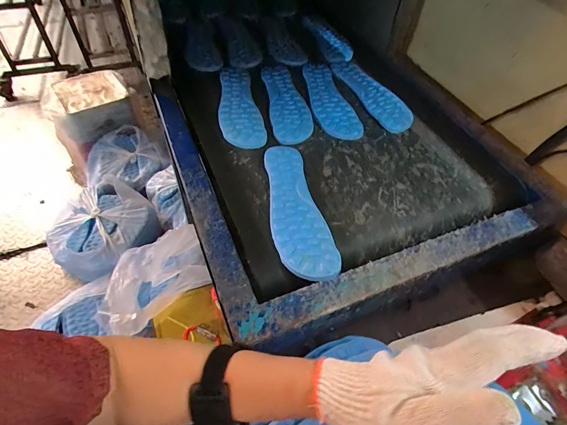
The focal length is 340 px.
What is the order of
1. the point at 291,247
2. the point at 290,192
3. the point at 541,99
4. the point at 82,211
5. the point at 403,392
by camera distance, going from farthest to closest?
the point at 82,211 > the point at 541,99 > the point at 290,192 > the point at 291,247 > the point at 403,392

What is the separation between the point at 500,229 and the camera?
0.523 meters

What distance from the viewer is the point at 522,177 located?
60.9 centimetres

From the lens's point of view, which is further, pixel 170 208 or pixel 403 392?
pixel 170 208

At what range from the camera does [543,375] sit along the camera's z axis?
0.305m

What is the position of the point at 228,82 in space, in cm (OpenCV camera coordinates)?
(-12.1, -28.1, 72.2)

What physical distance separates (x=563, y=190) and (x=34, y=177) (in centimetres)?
176.5

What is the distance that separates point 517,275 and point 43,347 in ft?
2.362

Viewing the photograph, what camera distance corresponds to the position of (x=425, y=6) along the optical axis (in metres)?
0.779

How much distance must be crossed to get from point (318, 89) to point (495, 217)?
43.0cm

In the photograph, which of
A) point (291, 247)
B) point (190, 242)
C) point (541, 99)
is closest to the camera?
point (291, 247)

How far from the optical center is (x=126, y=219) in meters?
1.064

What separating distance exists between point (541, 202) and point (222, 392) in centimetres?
59.8

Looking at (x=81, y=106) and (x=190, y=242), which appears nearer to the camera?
(x=190, y=242)

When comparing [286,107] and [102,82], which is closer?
[286,107]

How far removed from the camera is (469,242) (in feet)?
1.655

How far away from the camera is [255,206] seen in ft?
1.737

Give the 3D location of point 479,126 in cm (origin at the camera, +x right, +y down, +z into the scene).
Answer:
(40.3, -17.8, 69.8)

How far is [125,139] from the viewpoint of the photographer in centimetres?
127.6

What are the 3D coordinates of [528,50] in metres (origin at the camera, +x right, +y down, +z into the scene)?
(0.426, -0.283, 0.595)

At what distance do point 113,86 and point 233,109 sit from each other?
84.9cm

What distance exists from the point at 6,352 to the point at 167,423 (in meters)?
0.144

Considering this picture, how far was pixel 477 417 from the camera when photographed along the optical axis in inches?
7.73
